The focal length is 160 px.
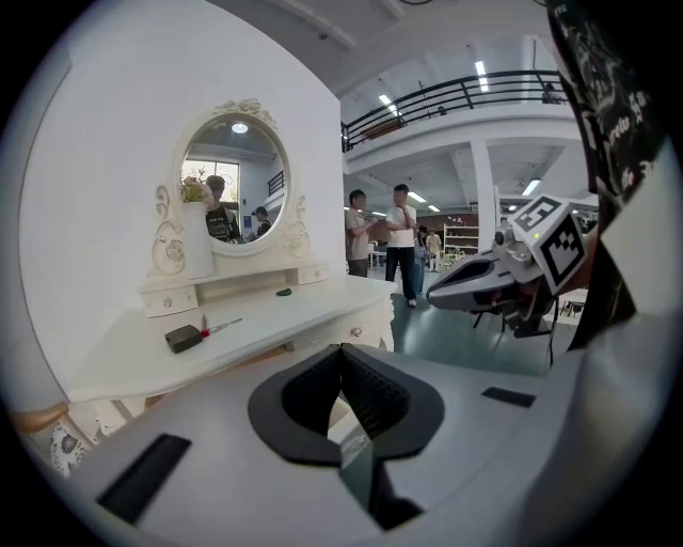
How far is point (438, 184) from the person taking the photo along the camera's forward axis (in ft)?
12.074

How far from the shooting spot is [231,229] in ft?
1.832

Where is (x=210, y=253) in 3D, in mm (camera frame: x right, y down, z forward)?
(-427, -51, 444)

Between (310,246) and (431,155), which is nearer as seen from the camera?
(310,246)

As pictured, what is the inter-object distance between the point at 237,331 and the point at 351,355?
0.319 meters

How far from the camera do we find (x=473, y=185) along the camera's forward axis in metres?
3.156

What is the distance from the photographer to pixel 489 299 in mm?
134

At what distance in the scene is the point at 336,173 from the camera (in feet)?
3.053

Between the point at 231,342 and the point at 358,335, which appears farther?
the point at 358,335

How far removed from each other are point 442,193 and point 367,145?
9.439 ft

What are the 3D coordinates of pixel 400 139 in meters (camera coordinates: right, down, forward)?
(1.029, -2.221, 2.207)

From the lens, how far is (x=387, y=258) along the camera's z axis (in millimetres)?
2204

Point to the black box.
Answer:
(184, 339)

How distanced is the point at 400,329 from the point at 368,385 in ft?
5.636

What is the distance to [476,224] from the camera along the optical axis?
4156 millimetres

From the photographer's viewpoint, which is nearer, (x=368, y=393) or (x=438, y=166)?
(x=368, y=393)

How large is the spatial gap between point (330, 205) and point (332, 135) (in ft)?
1.653

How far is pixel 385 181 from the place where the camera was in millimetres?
3798
